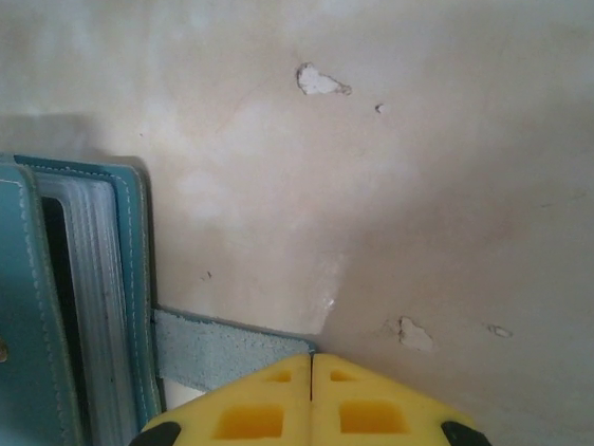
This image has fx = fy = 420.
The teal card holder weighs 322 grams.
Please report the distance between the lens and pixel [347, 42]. approximately 3.0in
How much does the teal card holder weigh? The teal card holder weighs 322 grams.
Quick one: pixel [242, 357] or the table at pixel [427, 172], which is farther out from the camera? pixel [242, 357]
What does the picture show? A teal card holder with clear plastic sleeves lies on a worn, pale surface, with a yellow gripper at its strap.
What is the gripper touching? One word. Strap
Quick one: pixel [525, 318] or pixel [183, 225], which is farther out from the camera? pixel [183, 225]
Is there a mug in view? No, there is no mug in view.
